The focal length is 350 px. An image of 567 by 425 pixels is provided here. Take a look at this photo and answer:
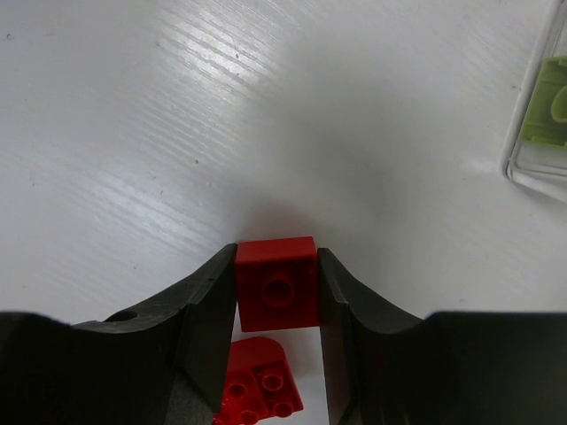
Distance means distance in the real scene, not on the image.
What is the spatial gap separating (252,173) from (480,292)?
119 mm

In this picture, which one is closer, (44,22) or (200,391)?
(200,391)

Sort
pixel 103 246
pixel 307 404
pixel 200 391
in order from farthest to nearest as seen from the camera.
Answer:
pixel 307 404 → pixel 103 246 → pixel 200 391

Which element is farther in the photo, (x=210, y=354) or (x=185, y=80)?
(x=185, y=80)

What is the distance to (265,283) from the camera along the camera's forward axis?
0.420ft

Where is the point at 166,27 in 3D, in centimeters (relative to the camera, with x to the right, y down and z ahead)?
(-4.5, -6.6, 12.4)

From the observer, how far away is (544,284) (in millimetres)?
161

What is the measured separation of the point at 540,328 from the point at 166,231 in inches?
5.44

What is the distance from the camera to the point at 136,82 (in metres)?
0.129

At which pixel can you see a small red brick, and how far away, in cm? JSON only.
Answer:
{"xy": [276, 289], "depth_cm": 13.1}

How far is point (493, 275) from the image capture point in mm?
159

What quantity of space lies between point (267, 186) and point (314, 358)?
89 millimetres

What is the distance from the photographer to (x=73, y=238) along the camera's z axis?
148 millimetres

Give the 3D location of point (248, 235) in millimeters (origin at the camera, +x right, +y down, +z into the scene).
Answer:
(-18, 11, 149)

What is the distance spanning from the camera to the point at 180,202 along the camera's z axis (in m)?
0.144

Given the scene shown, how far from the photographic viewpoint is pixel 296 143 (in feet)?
0.452

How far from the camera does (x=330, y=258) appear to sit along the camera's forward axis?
0.415 feet

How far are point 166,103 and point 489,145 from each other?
12.9 centimetres
